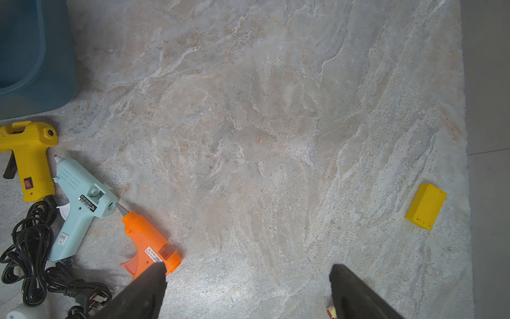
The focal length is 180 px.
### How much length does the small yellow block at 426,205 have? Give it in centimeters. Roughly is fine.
I'd guess 6cm.

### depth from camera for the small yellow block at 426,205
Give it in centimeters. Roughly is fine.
I'd estimate 27cm.

